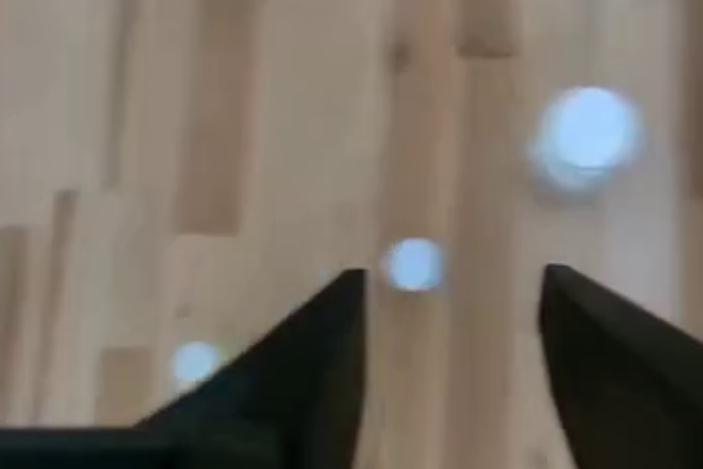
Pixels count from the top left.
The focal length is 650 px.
How big is the sideways gap from the hand to the white bottle, and which way? Measure in centimetres. No need to be exact. Use signs: + is right.
Answer:
+8
